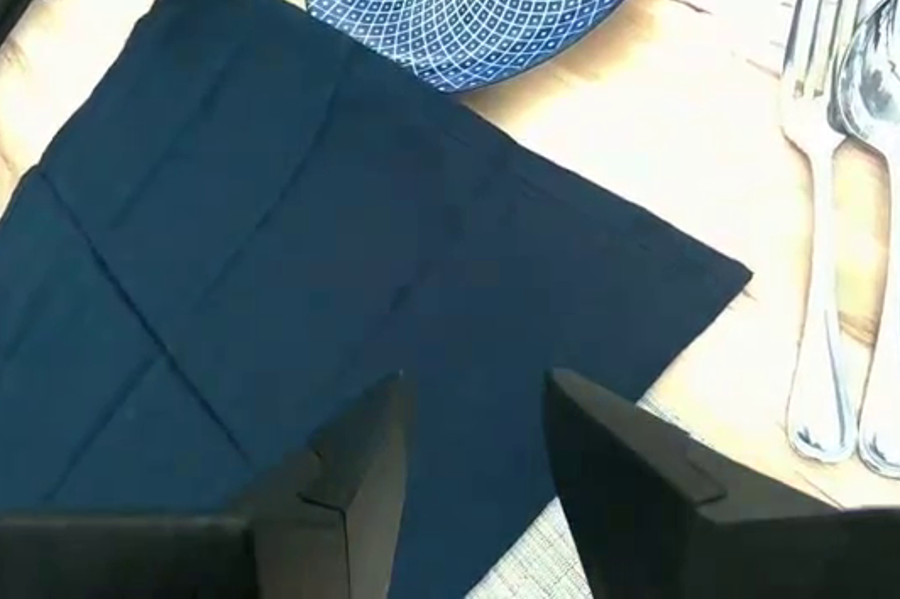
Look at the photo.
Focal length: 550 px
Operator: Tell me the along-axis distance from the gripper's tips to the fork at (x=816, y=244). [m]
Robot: Roughly 0.113 m ahead of the tips.
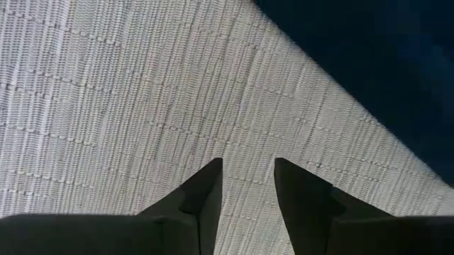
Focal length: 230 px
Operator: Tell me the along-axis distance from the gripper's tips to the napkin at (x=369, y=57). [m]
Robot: Roughly 0.055 m ahead of the tips.
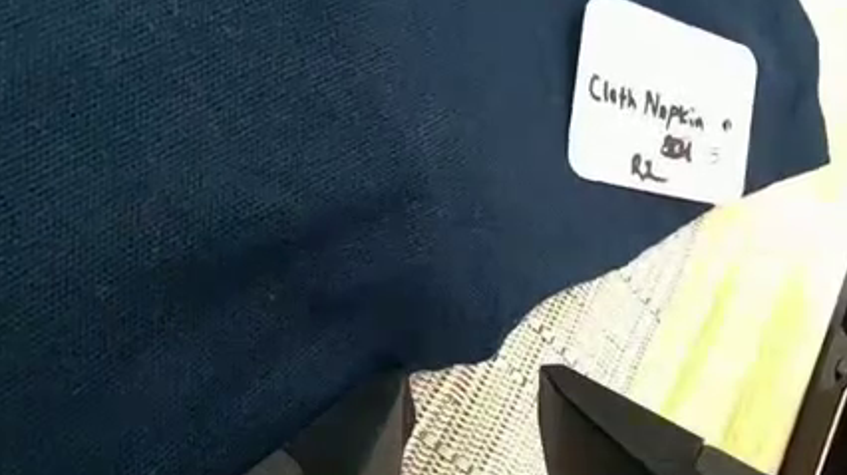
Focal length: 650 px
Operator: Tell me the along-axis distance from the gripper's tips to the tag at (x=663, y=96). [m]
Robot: Roughly 0.050 m ahead of the tips.
